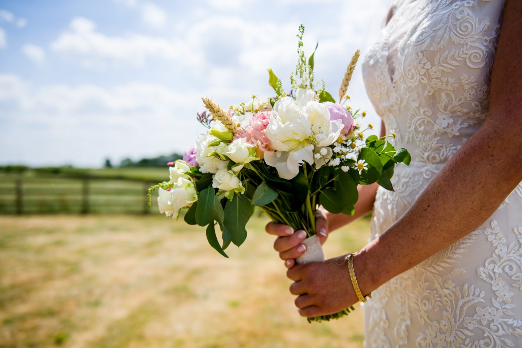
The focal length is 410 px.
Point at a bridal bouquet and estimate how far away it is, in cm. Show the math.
Location: (278, 161)
Edges: (159, 205), (393, 136)
Size in the image = sqrt((393 - 159)**2 + (205 - 136)**2) = 244 px
Real size ~ 31.9 cm
Distance = focal length * real size / size in the image = 410 * 31.9 / 244 = 53.6 cm
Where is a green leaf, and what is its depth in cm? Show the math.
Location: (237, 218)
Edges: (235, 244), (238, 194)
Size in the image = sqrt((238 - 235)**2 + (244 - 194)**2) = 50 px
Real size ~ 6.5 cm
Distance = focal length * real size / size in the image = 410 * 6.5 / 50 = 53.3 cm
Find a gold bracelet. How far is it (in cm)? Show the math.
Location: (355, 279)
Edges: (347, 255), (363, 301)
Size in the image = sqrt((363 - 347)**2 + (301 - 255)**2) = 49 px
Real size ~ 6.4 cm
Distance = focal length * real size / size in the image = 410 * 6.4 / 49 = 53.6 cm
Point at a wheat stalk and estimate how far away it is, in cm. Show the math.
Location: (348, 75)
Edges: (339, 102), (358, 49)
Size in the image = sqrt((358 - 339)**2 + (102 - 49)**2) = 56 px
Real size ~ 7.5 cm
Distance = focal length * real size / size in the image = 410 * 7.5 / 56 = 54.9 cm
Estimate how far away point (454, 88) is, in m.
0.530
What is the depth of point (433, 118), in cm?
56.8
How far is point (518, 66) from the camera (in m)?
0.443
